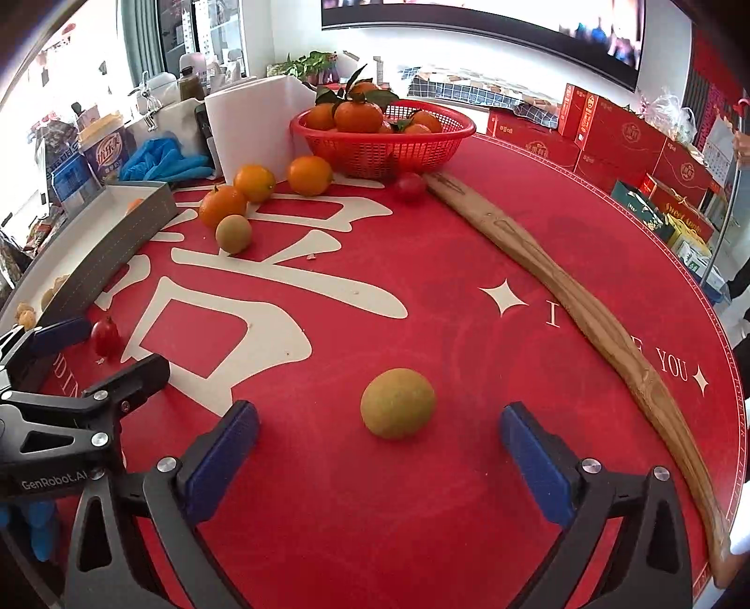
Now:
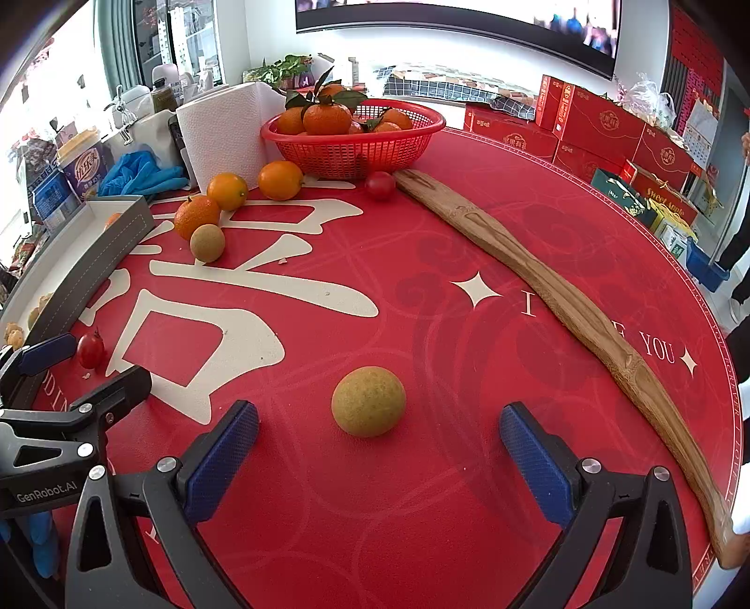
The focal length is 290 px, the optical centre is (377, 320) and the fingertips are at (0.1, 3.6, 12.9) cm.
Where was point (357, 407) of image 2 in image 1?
[389, 408]
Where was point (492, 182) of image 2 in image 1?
[519, 190]
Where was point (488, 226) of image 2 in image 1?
[515, 234]
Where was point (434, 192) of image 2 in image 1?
[463, 196]
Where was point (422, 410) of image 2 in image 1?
[448, 415]
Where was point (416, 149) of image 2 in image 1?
[446, 152]
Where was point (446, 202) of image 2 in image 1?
[475, 207]
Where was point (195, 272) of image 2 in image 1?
[219, 263]
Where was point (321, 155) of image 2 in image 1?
[351, 152]
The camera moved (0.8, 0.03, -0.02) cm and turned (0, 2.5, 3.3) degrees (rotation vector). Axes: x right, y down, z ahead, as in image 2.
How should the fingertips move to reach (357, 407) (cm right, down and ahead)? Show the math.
Match in image 1: (389, 408)
Lens distortion: small
Corrected for the turn = (389, 408) rotated by (0, -2.5, -3.3) degrees = (381, 407)
Parallax in x = 381 − 357 = 24 px
Pixels from centre = 381 − 377 = 4 px
Depth = (focal length × move right − pixels from centre × move ahead) / parallax = (290 × 0.8 − 4 × (-0.02)) / 24 = (232 − (-0.08)) / 24 = 232.08 / 24 = 9.7 cm
Right of the camera = (x − centre x) × depth / focal length = (357 − 377) × 9.7 / 290 = -0.7 cm
Down from the camera = (y − centre y) × depth / focal length = (407 − 320) × 9.7 / 290 = 2.9 cm
From the fingertips = (right, down, depth) − fingertips = (-0.7, 2.9, 9.7) − (0.1, 3.6, 12.9) = (-0.8, -0.7, -3.2) cm
Would closing now pinch that exact spot? maybe
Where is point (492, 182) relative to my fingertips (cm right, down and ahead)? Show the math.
Match in image 1: (519, 190)
Lens distortion: too large to triangulate
Depth ≈ 23.9 cm
Right of the camera ≈ 11.0 cm
Down from the camera ≈ -13.2 cm
From the fingertips = (right, down, depth) − fingertips = (11.0, -13.2, 23.9) − (0.1, 3.6, 12.9) = (10.9, -16.8, 11.0) cm
Would closing now pinch that exact spot? no
